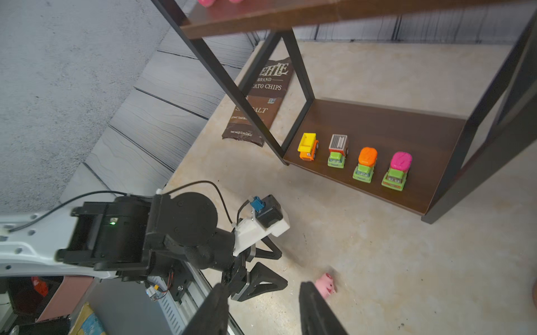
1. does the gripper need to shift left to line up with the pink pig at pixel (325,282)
no
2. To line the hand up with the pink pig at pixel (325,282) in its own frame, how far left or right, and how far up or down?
Shift 4 in right and 8 in down.
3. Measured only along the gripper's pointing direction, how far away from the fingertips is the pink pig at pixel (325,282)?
That'd be 6 in.
